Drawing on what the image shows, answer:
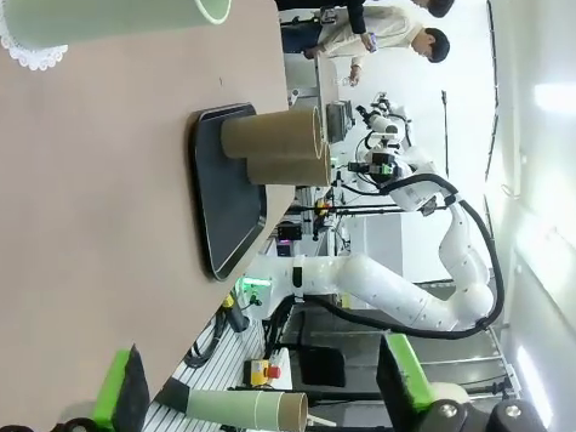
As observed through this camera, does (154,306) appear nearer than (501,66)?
Yes

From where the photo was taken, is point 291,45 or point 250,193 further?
point 291,45

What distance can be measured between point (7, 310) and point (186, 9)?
0.24m

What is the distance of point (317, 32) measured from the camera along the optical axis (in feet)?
8.23

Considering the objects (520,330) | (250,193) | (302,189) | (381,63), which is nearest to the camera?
(250,193)

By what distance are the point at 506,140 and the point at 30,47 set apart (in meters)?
4.24

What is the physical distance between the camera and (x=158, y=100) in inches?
19.92

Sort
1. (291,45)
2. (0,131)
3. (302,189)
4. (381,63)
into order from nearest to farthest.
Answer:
(0,131) → (291,45) → (302,189) → (381,63)

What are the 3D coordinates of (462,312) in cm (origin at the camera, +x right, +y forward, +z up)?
(47.7, 111.9, -26.5)

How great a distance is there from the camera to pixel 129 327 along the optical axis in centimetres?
43.5

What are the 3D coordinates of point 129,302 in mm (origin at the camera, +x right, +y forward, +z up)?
(-167, 439, -93)

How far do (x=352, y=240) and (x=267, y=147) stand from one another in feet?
7.35

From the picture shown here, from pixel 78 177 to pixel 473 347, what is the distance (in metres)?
4.69

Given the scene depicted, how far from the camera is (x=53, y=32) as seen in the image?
265mm

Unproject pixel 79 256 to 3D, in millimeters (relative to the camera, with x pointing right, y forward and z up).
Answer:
(-185, 361, -38)

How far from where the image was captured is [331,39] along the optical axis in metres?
2.52

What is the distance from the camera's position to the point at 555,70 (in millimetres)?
2693

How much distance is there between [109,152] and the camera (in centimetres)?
41.1

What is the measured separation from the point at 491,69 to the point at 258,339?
313.1 centimetres

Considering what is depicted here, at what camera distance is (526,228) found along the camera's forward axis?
142.15 inches

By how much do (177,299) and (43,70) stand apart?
0.34 meters

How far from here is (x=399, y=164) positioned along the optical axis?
119.2 cm

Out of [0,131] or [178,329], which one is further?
[178,329]
